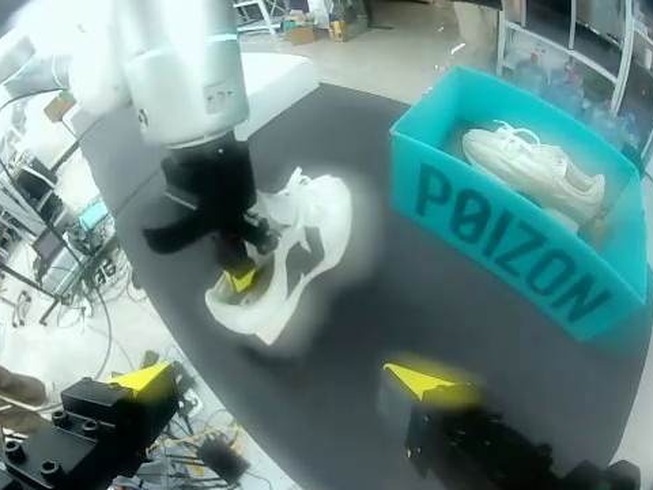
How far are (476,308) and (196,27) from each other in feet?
1.444

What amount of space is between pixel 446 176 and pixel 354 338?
0.243m

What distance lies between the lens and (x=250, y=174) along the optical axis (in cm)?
25.7

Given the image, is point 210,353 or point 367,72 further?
point 367,72

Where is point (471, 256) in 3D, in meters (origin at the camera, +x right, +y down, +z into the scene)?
(0.222, 0.014, 0.398)

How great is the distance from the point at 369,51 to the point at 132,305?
3139mm

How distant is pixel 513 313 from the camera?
346 millimetres

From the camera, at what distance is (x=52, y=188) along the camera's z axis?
9.139 ft

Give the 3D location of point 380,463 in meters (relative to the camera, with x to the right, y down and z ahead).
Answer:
(0.080, 0.269, 0.280)

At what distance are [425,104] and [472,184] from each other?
16.6cm

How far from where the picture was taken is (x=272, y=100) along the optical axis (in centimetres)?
65.0

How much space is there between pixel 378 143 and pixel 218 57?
17.42 inches

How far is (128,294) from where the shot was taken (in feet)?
4.691

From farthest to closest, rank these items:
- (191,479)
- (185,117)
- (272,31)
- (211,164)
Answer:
(272,31), (191,479), (211,164), (185,117)

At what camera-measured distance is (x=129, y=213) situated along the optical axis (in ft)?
2.029

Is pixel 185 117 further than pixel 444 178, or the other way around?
pixel 444 178

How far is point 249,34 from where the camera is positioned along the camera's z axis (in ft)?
12.399

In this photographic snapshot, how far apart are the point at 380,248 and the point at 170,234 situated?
1.015 ft

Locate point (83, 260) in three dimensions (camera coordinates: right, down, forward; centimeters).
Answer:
(-169.0, 8.0, 148.7)

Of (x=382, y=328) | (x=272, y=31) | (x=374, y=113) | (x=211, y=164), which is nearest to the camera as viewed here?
(x=211, y=164)

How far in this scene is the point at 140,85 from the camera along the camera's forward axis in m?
0.154

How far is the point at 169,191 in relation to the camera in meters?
0.240

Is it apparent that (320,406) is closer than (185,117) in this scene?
No
